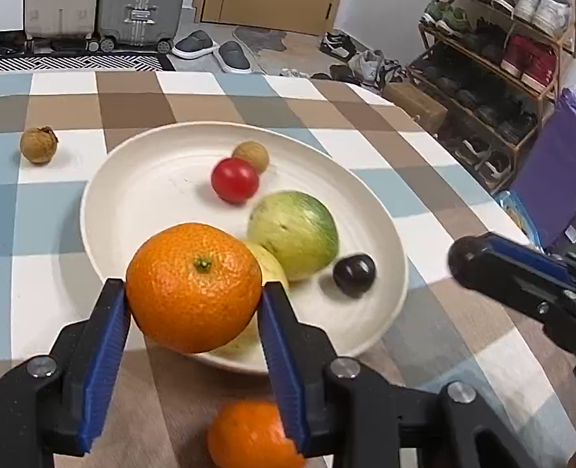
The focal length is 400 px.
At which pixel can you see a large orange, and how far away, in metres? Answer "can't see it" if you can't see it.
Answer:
(194, 285), 0.106 m
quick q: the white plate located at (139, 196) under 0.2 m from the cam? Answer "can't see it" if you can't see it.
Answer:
no
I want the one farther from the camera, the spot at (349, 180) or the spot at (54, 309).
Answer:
spot at (349, 180)
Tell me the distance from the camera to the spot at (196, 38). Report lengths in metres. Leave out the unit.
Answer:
1.517
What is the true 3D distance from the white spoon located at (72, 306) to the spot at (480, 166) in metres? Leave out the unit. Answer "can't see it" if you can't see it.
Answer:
can't see it
